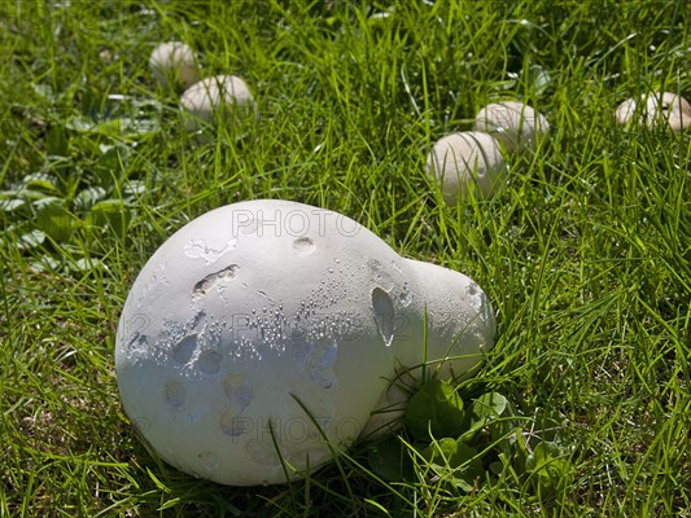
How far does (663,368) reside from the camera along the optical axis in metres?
2.42

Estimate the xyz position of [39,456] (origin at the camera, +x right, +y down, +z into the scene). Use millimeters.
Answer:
(-754, 488, 2401)

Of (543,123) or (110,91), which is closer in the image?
(543,123)

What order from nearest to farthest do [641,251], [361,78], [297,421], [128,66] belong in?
[297,421], [641,251], [361,78], [128,66]

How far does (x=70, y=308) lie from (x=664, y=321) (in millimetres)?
1638

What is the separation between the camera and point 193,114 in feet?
10.6

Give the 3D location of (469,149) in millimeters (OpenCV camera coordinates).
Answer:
(355, -313, 2761)

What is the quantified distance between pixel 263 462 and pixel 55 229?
4.30 ft

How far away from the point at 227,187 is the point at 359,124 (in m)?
0.46

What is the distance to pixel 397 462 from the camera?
87.6 inches

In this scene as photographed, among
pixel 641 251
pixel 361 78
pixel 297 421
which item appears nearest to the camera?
pixel 297 421

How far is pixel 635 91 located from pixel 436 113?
2.05ft

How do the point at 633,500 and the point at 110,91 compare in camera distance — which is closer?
the point at 633,500

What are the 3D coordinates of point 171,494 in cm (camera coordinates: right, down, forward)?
(-40, 55, 226)

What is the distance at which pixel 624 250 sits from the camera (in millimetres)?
2603

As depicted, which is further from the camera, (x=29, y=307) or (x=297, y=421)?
(x=29, y=307)

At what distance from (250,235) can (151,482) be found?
681 mm

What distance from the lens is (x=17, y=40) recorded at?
3700 millimetres

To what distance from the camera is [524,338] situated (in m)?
2.38

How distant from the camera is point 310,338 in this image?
199 centimetres

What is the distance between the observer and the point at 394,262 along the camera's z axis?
222 cm

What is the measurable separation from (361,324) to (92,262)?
1.19m

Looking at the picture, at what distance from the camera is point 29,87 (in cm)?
353
